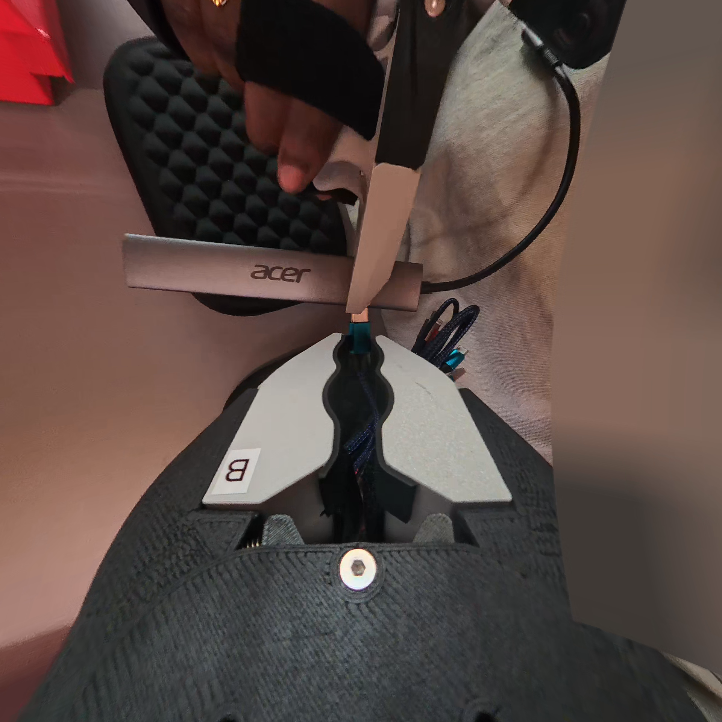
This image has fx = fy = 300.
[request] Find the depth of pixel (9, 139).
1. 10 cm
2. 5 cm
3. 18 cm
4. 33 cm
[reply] 3
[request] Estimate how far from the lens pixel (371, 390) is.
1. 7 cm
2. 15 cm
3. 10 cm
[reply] 2
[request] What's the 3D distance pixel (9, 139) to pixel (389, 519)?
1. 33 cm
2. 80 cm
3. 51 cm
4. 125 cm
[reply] 1
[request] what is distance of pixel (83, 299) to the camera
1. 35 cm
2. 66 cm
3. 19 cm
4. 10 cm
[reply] 3
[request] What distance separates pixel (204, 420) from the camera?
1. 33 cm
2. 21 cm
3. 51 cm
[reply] 2
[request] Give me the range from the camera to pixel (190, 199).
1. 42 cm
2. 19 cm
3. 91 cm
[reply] 2
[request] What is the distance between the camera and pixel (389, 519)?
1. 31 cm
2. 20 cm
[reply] 2
